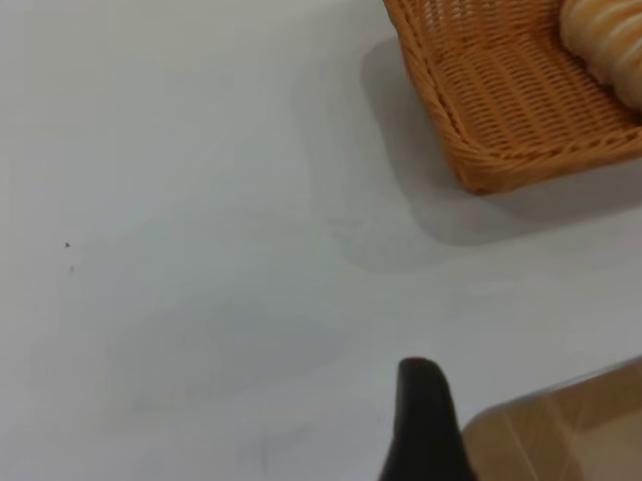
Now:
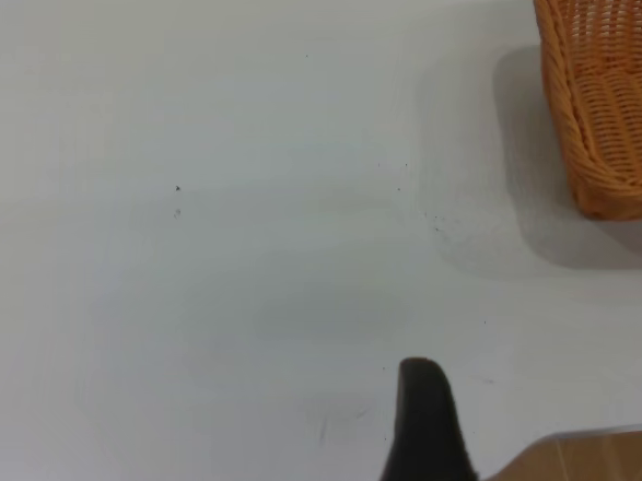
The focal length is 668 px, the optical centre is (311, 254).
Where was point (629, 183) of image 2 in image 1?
[503, 157]
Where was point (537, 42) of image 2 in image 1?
[394, 34]
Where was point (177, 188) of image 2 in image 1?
[67, 245]
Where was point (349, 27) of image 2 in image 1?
[212, 47]
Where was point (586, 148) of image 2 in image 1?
[457, 131]
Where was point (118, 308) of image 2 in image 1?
[25, 380]
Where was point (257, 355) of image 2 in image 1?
[181, 397]
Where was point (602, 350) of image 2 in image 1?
[511, 318]
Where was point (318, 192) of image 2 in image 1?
[213, 218]
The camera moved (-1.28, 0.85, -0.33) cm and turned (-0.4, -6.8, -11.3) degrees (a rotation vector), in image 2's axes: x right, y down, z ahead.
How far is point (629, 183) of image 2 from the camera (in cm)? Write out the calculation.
Match in image 1: (503, 157)
Lens distortion: small
With the camera's turn undone = (503, 157) rotated by (0.4, 6.8, 11.3) degrees = (609, 197)
Disparity in x = 609 − 629 = -20 px
Pixels from centre = 609 − 311 = 298 px
Depth = (focal length × move right − pixels from centre × move ahead) ÷ disparity = (668 × (-1.28) − 298 × (-0.33)) ÷ (-20) = (-855.04 − (-98.34)) ÷ (-20) = -756.7 ÷ (-20) = 37.8 cm
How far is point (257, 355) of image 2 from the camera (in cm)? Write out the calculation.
Match in image 1: (181, 397)
Lens distortion: small
With the camera's turn undone = (181, 397) rotated by (0.4, 6.8, 11.3) degrees = (237, 370)
Disparity in x = 237 − 257 = -20 px
Pixels from centre = 237 − 311 = -74 px
Depth = (focal length × move right − pixels from centre × move ahead) ÷ disparity = (668 × (-1.28) − (-74) × (-0.33)) ÷ (-20) = (-855.04 − 24.42) ÷ (-20) = -879.46 ÷ (-20) = 44.0 cm
